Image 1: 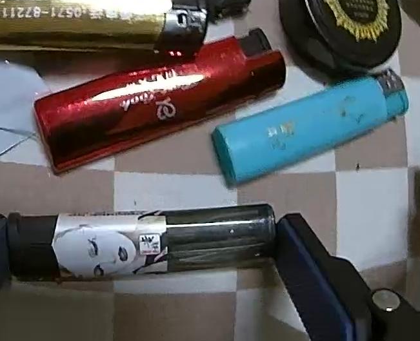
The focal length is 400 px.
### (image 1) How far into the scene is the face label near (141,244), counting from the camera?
Around 111 mm.

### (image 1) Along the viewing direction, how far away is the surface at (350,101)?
Around 146 mm.

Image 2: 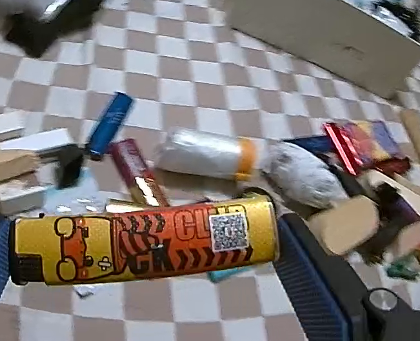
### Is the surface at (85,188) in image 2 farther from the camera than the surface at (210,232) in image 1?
Yes.

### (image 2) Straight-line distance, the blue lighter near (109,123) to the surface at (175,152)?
Around 74 mm.

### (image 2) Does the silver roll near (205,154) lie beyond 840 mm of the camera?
No.

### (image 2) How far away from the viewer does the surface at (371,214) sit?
Around 408 mm.

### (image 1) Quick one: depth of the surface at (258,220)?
Around 119 mm.

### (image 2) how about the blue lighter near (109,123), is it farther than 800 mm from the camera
No.

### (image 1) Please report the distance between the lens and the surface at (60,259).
Around 106 mm.

